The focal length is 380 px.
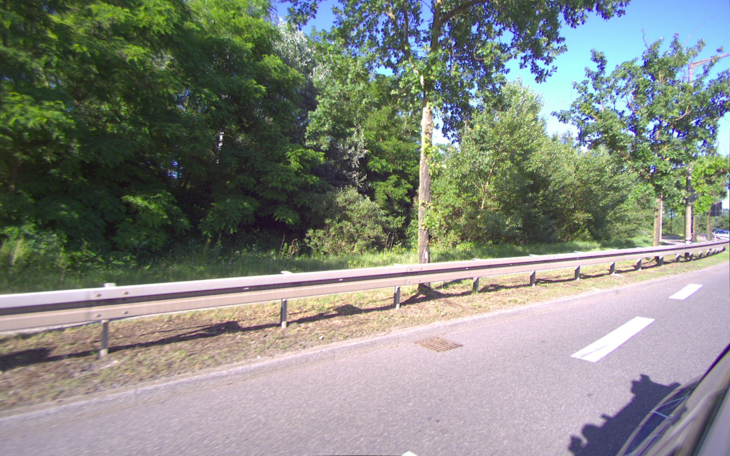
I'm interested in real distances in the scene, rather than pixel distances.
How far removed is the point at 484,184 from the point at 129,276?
655 inches

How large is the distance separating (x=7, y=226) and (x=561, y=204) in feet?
76.8

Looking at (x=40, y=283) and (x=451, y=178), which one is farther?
(x=451, y=178)

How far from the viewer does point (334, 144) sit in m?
16.0

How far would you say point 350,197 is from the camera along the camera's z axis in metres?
13.9

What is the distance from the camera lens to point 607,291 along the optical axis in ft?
27.2

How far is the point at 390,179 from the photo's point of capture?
1725 cm

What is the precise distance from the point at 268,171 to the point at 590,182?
19.4 meters

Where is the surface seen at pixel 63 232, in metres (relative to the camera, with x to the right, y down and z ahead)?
(-7.21, 0.22, 9.18)

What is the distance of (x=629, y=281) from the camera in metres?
9.32

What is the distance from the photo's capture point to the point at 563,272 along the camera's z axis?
10837 millimetres

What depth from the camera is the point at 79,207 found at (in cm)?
978

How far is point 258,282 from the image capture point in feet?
28.3

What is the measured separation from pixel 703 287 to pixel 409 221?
41.3 feet

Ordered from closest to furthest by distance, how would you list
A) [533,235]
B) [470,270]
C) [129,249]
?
[470,270] → [129,249] → [533,235]

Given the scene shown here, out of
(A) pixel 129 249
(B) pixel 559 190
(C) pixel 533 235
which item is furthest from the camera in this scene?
(C) pixel 533 235

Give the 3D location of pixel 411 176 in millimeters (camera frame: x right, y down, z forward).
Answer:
(2808, -2436, 20432)

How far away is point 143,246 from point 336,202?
6.30m

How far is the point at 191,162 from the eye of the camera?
14790 mm

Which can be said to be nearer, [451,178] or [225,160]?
[225,160]

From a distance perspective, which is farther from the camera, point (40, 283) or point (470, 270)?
point (40, 283)

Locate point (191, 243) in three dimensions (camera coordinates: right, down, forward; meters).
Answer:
(-5.96, 0.67, 13.34)

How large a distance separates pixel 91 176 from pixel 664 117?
18.6 meters
